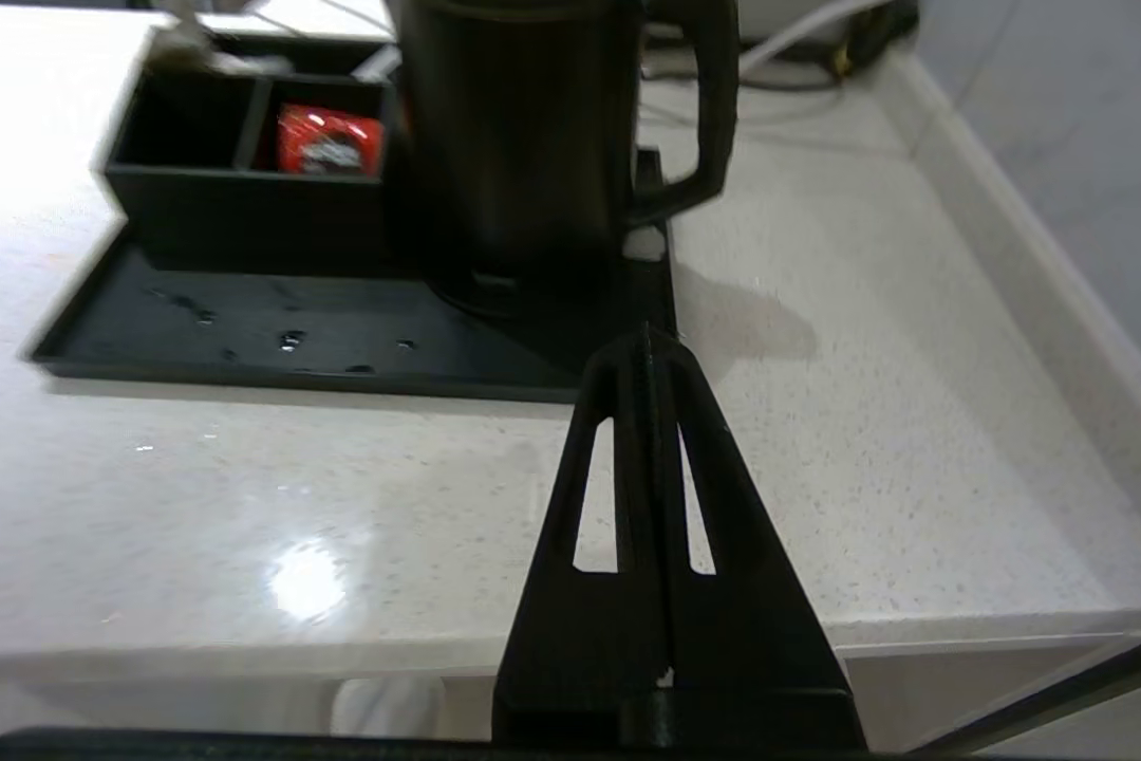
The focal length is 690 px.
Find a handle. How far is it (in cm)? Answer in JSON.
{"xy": [715, 45], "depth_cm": 32.1}
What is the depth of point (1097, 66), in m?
0.411
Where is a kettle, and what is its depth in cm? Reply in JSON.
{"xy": [519, 75], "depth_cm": 30.6}
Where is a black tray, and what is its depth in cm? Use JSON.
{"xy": [358, 331], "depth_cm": 40.8}
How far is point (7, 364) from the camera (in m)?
0.375
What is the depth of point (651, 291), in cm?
44.0
